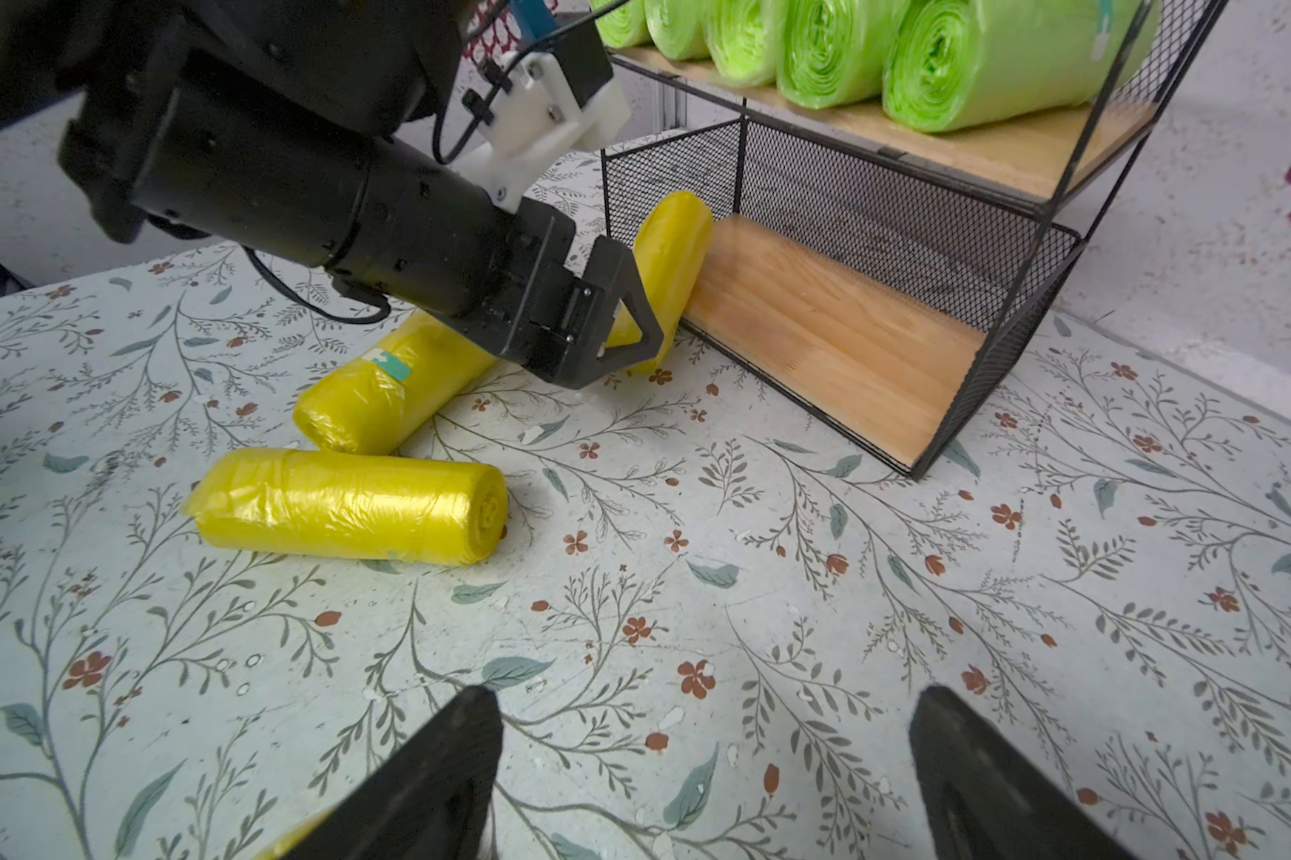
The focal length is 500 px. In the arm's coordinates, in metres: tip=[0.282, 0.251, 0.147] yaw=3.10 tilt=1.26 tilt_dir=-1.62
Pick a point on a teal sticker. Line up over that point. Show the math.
Teal sticker: at (382, 359)
Going straight down, the gripper lands at: (699, 847)
Offset right in the picture ≈ -0.189 m
Offset up in the picture ≈ 0.201 m
Picture right, in the arm's axes = (cos(yaw), sin(yaw)) = (cos(3.10), sin(3.10)) = (-0.999, 0.042)
Picture up, in the arm's axes = (-sin(yaw), cos(yaw)) = (-0.042, -0.999)
Move = offset right × picture right + offset up × picture up = -0.189 × (-0.999, 0.042) + 0.201 × (-0.042, -0.999) = (0.180, -0.209) m
Goal = tip + move = (0.282, 0.251) + (0.180, -0.209) = (0.462, 0.042) m
Distance to move = √(0.180² + (-0.209)²) = 0.276 m
Already lined up (within 0.02 m)? 0.276 ≥ 0.02, so no
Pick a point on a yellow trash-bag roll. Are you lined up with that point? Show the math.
Yellow trash-bag roll: at (274, 500)
Going straight down, the gripper lands at: (699, 847)
Offset right in the picture ≈ -0.202 m
Offset up in the picture ≈ 0.112 m
Picture right, in the arm's axes = (cos(yaw), sin(yaw)) = (cos(3.10), sin(3.10)) = (-0.999, 0.042)
Picture up, in the arm's axes = (-sin(yaw), cos(yaw)) = (-0.042, -0.999)
Move = offset right × picture right + offset up × picture up = -0.202 × (-0.999, 0.042) + 0.112 × (-0.042, -0.999) = (0.197, -0.120) m
Goal = tip + move = (0.282, 0.251) + (0.197, -0.120) = (0.479, 0.131) m
Distance to move = √(0.197² + (-0.120)²) = 0.231 m
Lined up (within 0.02 m)? 0.231 ≥ 0.02, so no
